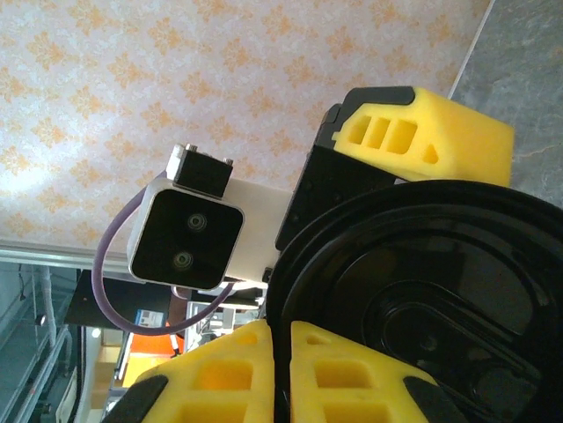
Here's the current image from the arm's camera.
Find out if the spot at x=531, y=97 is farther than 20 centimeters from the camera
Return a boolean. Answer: True
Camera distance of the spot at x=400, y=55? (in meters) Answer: 0.672 meters, roughly.
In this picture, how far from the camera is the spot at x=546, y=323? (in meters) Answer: About 0.089 meters.
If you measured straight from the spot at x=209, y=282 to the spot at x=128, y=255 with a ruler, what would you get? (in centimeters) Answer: About 3.7 centimeters.
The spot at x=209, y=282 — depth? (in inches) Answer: Approximately 6.3 inches.
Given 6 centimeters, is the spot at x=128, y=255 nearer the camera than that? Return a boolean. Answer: False
